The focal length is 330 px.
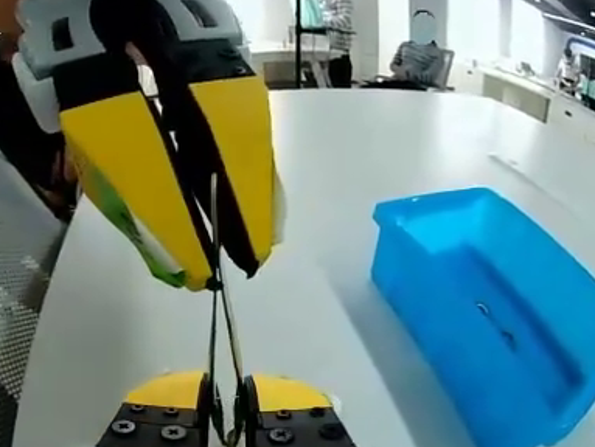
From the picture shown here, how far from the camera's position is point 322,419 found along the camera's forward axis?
0.079 m

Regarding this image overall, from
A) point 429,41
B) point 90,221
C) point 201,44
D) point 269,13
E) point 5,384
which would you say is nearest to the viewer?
point 201,44

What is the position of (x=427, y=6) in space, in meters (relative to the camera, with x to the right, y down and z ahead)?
(1.868, -2.767, 3.390)

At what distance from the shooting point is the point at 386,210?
193 millimetres

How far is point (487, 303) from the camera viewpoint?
19.9 cm

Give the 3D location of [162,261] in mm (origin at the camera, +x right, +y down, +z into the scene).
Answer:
(-35, 10, 81)

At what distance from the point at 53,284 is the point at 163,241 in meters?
0.181

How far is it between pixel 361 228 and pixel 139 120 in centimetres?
21.5

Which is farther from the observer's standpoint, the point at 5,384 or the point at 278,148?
the point at 278,148

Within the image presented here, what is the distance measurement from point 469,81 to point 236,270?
3379 millimetres

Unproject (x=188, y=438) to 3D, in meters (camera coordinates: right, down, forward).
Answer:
(-0.024, 0.052, 0.064)

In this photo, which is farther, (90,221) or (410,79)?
(410,79)

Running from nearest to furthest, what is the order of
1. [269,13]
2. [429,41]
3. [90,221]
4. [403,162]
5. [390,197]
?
[90,221] → [390,197] → [403,162] → [429,41] → [269,13]

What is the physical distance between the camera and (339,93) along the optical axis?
2.416 feet

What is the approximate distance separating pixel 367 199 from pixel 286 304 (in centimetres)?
15.5

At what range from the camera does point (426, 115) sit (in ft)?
2.056

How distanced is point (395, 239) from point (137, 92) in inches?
5.95

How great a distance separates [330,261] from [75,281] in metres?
0.185

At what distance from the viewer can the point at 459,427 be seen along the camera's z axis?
0.129 metres

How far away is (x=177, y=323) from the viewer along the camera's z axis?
17.7 centimetres

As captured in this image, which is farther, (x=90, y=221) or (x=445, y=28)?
(x=445, y=28)

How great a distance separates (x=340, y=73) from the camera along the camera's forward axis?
2.422 meters

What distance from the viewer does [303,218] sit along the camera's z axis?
10.98 inches
